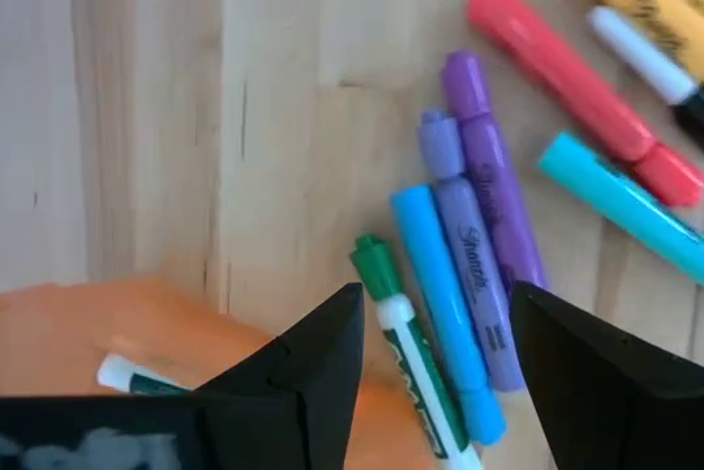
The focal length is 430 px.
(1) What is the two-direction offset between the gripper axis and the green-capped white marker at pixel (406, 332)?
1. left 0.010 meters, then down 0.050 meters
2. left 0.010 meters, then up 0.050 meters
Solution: 1. left 0.010 meters, then down 0.050 meters
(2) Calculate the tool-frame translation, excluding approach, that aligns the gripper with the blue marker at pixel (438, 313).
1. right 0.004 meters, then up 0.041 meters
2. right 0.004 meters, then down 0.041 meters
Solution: 2. right 0.004 meters, then down 0.041 meters
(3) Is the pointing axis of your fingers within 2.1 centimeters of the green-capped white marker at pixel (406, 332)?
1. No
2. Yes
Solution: 1. No
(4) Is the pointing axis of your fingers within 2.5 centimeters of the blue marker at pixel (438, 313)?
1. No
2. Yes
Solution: 1. No
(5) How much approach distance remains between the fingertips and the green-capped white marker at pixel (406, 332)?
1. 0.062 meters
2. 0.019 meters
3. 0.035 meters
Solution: 1. 0.062 meters
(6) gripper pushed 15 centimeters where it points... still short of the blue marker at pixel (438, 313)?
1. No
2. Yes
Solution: 1. No
